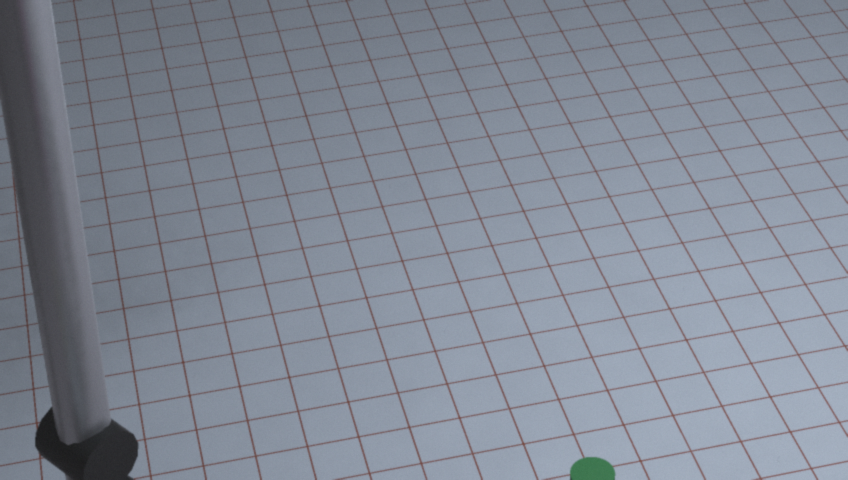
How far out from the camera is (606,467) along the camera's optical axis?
1.181 m

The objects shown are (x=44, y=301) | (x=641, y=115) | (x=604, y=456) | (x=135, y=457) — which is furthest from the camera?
(x=641, y=115)

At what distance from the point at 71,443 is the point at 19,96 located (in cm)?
30.2

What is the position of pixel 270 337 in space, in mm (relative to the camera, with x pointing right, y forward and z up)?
(-136, 1572, -86)

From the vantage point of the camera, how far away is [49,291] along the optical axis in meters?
1.226

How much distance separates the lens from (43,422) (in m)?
1.331

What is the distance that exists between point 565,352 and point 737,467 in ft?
0.631

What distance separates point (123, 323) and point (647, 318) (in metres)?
0.468

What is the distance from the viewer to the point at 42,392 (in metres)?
1.524

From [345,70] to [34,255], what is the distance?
74.5 centimetres

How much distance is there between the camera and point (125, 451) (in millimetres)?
1331

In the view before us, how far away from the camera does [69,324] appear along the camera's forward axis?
124.5 cm

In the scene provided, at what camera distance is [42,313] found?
1.243m

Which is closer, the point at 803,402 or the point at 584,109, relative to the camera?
the point at 803,402

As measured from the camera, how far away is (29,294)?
64.09 inches

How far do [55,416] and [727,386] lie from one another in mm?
565

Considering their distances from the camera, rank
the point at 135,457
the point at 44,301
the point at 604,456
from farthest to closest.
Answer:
1. the point at 604,456
2. the point at 135,457
3. the point at 44,301

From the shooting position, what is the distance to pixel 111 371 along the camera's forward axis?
1.543 metres

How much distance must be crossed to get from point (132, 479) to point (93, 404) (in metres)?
0.121

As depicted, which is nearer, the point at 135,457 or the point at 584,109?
the point at 135,457

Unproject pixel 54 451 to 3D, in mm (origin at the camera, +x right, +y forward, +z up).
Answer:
(-275, 1324, -158)

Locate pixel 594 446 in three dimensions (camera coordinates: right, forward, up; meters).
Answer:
(0.140, 1.455, -0.169)
